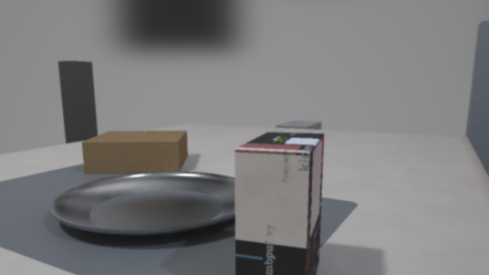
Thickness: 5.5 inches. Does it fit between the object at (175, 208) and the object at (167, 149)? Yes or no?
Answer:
no
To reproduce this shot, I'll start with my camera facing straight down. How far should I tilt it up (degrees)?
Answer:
about 82 deg
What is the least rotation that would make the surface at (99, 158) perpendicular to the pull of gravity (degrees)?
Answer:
about 90 deg
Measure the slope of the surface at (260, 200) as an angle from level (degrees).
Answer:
about 90 deg
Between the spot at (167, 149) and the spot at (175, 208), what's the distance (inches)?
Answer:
about 7.5 inches
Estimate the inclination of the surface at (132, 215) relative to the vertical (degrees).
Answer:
about 90 deg
